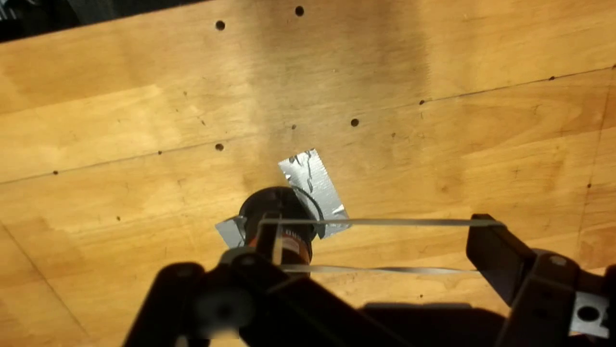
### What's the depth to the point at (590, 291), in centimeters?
approximately 10.9 cm

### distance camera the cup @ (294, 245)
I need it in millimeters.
approximately 369 mm

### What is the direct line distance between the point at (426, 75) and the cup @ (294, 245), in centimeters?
approximately 23.1 cm

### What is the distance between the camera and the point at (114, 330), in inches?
approximately 21.3 in

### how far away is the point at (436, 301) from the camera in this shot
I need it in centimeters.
approximately 54.2 cm

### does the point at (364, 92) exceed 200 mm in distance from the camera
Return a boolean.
true

